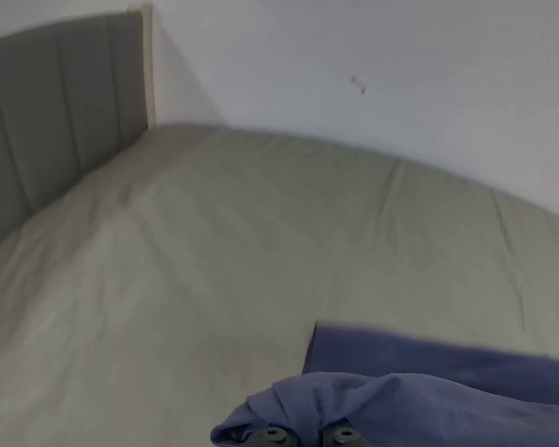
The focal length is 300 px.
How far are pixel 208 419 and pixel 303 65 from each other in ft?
2.567

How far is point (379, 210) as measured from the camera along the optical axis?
51.2cm

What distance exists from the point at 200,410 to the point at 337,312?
0.179 m

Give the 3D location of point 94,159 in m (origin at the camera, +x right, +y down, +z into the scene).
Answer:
(-0.438, -0.170, 0.630)

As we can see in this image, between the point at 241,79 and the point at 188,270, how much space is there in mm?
622

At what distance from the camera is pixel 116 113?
2.220 ft

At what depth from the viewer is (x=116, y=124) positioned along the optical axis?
0.684 m

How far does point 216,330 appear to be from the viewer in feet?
0.935

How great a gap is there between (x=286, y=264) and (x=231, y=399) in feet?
0.615

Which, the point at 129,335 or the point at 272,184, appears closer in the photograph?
the point at 129,335

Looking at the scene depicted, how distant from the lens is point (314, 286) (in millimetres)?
348

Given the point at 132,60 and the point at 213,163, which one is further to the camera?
the point at 132,60

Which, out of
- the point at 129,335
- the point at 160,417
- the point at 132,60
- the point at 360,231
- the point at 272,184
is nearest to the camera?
the point at 160,417

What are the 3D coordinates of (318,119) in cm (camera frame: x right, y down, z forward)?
(10.0, -29.0, 79.6)

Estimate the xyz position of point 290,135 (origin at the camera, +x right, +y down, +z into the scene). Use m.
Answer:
(0.025, -0.244, 0.812)

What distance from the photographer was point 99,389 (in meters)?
0.218

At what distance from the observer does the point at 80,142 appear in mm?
572

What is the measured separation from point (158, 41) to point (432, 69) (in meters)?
0.741

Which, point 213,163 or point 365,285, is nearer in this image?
point 365,285

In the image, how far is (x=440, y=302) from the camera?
1.111 feet

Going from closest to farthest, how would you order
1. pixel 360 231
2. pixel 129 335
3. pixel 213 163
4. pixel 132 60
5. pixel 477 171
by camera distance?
pixel 129 335
pixel 360 231
pixel 213 163
pixel 132 60
pixel 477 171

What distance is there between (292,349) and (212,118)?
2.484ft

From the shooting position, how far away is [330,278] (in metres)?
0.359
